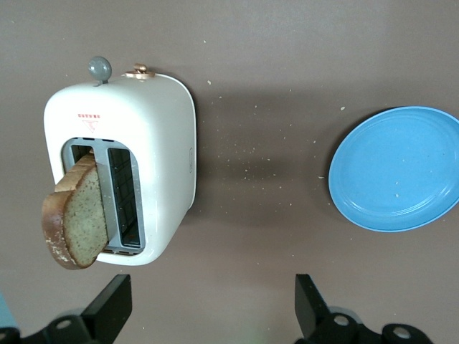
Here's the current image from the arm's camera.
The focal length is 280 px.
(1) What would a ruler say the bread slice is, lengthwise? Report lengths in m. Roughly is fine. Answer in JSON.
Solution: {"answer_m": 0.10}
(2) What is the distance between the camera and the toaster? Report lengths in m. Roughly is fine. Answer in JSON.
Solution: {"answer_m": 0.27}
